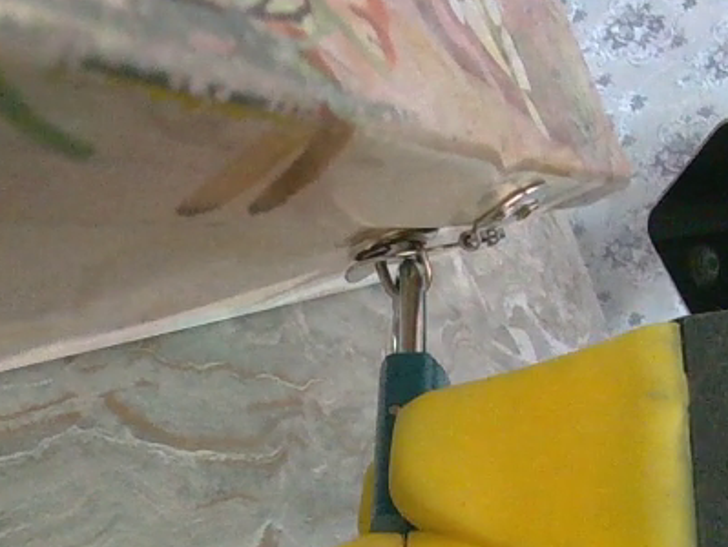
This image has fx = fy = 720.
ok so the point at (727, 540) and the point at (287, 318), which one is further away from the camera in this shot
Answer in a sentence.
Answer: It's the point at (287, 318).
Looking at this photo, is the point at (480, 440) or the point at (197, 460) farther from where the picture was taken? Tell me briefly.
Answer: The point at (197, 460), by depth.
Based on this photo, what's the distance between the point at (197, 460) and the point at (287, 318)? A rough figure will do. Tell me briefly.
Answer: Somewhere around 0.05 m.
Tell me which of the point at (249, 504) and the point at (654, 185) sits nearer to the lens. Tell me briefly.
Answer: The point at (249, 504), by the look of it.
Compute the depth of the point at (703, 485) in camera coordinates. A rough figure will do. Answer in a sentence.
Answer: The depth is 0.08 m.
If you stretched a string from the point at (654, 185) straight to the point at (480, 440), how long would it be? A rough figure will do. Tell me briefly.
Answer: Estimated: 0.57 m.
